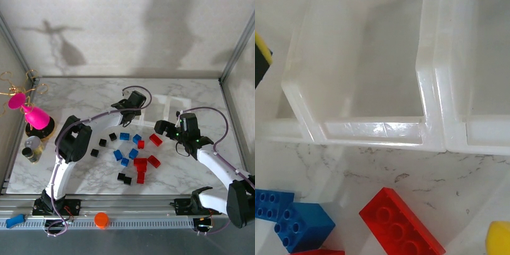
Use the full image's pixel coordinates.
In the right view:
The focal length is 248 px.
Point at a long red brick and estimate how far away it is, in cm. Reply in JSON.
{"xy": [404, 236], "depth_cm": 18.5}
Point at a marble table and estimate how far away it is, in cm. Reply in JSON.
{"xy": [477, 179], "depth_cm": 18.6}
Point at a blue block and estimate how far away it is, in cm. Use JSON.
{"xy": [308, 225], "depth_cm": 21.1}
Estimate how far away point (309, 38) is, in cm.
21.8
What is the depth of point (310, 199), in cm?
26.6
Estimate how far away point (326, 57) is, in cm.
23.5
